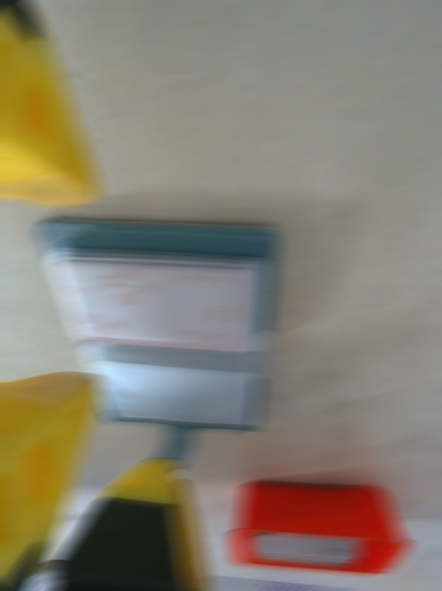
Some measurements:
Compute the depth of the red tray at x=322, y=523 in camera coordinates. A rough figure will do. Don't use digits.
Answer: eleven inches
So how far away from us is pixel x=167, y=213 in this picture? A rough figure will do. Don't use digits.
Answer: six inches
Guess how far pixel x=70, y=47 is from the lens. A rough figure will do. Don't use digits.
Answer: five inches
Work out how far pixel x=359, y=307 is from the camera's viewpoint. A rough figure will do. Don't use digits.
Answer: seven inches
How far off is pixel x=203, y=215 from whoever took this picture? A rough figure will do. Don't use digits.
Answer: six inches
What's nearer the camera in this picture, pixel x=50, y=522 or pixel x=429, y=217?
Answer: pixel x=50, y=522
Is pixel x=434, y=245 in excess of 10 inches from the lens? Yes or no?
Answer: no
